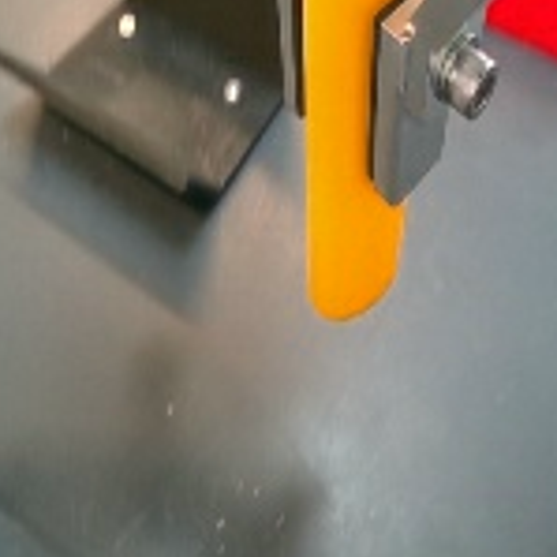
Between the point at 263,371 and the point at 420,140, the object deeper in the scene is the point at 263,371.
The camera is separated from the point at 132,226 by 30.6 centimeters.
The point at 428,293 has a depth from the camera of 29.6 centimeters.
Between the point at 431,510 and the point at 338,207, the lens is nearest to the point at 338,207.
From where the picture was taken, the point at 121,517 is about 24.4 centimeters away.
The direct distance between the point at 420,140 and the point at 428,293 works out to 16.9 centimeters.
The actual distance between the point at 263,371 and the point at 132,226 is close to 9.2 centimeters.
